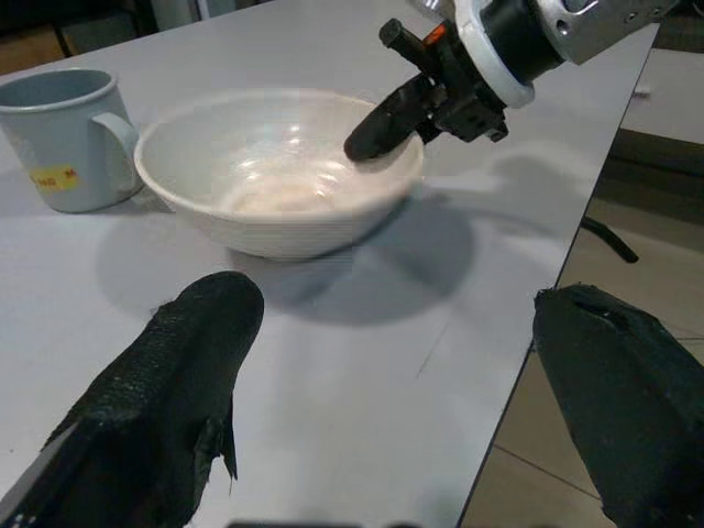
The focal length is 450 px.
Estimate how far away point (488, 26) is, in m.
0.220
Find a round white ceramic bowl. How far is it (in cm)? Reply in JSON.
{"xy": [253, 165], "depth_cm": 32.4}
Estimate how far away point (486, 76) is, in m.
0.225
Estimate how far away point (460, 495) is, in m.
0.174
